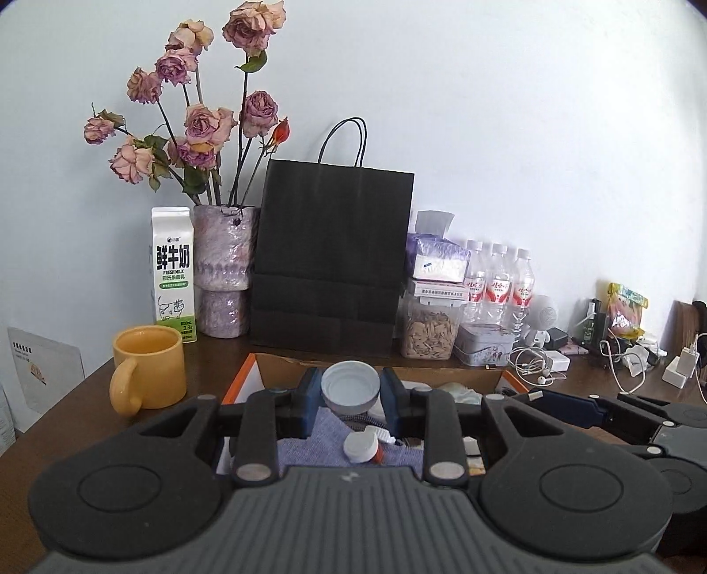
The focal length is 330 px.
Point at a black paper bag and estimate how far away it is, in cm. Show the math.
Location: (332, 256)
Edges: (260, 226), (405, 242)
Span in the image = √((405 - 260)² + (242 - 226)²) = 146 px
True span ≈ 24.8 cm
Distance from the camera = focal length · true span / span in the image = 330 · 24.8 / 146 = 56.1 cm
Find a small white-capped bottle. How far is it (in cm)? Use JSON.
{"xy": [363, 446], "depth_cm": 24.3}
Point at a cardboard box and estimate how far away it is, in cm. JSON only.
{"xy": [283, 369], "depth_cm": 38.6}
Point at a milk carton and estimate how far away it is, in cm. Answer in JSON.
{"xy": [173, 274], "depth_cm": 49.2}
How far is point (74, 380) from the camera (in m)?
0.709
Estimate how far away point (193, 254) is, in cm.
51.0
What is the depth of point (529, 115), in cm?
60.5
